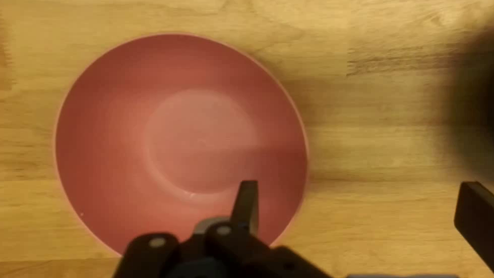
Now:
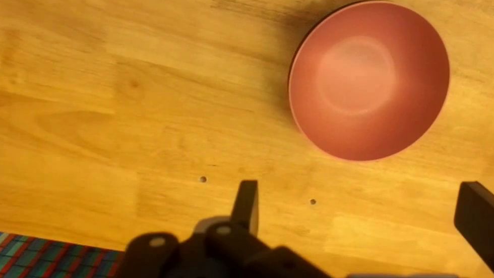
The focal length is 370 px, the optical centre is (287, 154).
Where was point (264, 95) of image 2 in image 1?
[440, 172]
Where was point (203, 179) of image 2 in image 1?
out of view
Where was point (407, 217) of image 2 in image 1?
out of view
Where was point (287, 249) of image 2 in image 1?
on the gripper
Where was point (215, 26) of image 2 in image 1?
[357, 99]
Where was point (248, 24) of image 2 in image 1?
[401, 83]
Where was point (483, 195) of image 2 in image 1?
on the gripper
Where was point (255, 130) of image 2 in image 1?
[435, 224]
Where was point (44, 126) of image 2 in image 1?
out of view
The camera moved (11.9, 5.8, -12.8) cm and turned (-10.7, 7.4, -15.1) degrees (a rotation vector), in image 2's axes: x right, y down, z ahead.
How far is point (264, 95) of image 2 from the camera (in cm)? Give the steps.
In image 1: (440, 172)
Lens distortion: small
Corrected for the turn = (440, 172) rotated by (10.7, -7.4, 15.1) degrees = (386, 136)
Parallax in x = 386 - 264 = 122 px
Pixels from centre = 386 - 287 = 99 px
Depth = (focal length · move right - pixels from centre · move ahead) / parallax = (370 · 11.9 - 99 · (-12.8)) / 122 = (4403 - (-1267.2)) / 122 = 5670.2 / 122 = 46.5 cm
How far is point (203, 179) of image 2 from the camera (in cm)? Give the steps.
In image 1: out of view, so can't triangulate
Depth ≈ 51.6 cm
